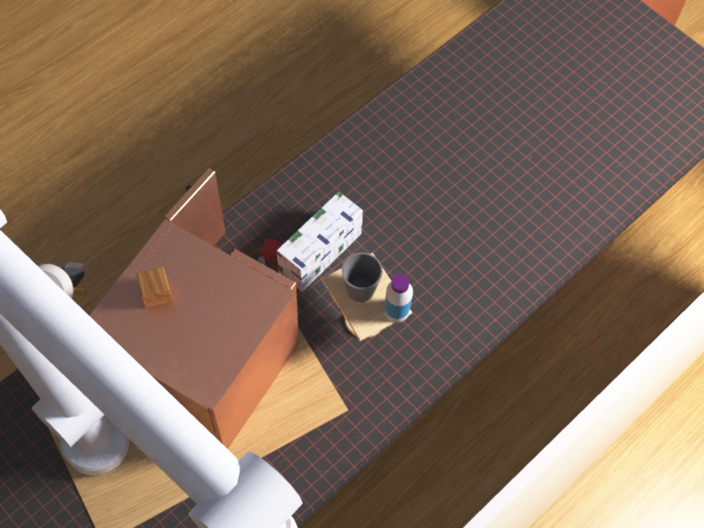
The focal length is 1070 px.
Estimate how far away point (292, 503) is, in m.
1.19
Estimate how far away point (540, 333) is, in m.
2.79
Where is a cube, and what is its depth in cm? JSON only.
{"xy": [270, 250], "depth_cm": 202.8}
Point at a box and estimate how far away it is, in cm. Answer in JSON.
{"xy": [320, 241], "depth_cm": 196.9}
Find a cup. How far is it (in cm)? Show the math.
Position in the image: (361, 276)
Edges: (350, 297), (370, 253)
Apparent size = sqrt((370 - 350)^2 + (297 - 253)^2) = 48 px
Actual size ≈ 8.3 cm
Distance from the camera = focal length * actual size / apparent size = 1070 * 8.3 / 48 = 185.0 cm
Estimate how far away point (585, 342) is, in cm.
278.1
